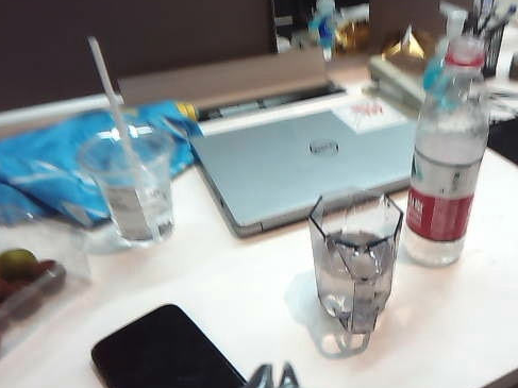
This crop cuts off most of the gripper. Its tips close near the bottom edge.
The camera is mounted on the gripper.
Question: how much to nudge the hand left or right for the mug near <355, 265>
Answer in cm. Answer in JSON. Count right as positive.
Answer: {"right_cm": 3.2}

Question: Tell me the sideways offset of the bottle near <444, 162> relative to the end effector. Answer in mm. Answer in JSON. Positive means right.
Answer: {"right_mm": 114}

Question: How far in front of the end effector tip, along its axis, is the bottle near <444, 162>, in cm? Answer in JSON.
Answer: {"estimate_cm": 32.7}

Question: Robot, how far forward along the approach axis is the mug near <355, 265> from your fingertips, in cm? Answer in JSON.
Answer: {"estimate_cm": 23.5}

